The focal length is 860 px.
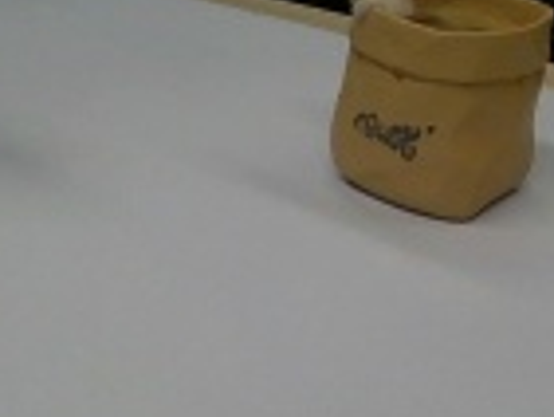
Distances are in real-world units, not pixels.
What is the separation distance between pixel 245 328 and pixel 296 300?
2.3 centimetres

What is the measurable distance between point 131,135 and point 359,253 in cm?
15.6

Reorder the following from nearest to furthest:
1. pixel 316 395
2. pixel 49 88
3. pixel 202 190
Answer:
pixel 316 395 → pixel 202 190 → pixel 49 88

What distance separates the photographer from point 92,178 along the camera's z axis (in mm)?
388

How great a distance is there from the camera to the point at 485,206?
0.35 m

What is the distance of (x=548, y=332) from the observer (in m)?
0.28

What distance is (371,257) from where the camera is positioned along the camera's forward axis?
1.059 feet

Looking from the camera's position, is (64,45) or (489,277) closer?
(489,277)

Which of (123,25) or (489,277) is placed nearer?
(489,277)

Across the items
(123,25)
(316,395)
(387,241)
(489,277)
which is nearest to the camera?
(316,395)

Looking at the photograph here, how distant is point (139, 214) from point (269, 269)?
2.74 inches

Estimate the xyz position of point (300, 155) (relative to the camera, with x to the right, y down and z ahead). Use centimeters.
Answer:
(1.1, -2.4, 40.5)

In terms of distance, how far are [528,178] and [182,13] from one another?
0.32 meters

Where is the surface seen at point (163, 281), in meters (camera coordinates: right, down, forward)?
(-0.041, 0.027, 0.312)

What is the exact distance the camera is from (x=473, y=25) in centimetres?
37.1

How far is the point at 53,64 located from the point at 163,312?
27.5 centimetres

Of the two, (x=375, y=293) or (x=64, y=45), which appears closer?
(x=375, y=293)

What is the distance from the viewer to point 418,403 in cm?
24.8

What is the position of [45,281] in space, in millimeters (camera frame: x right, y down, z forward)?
(-84, 27, 315)

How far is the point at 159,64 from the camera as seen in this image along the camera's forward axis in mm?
518

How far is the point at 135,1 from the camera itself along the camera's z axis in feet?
2.10

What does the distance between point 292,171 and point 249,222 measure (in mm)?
50

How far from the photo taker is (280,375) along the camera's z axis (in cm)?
26.3
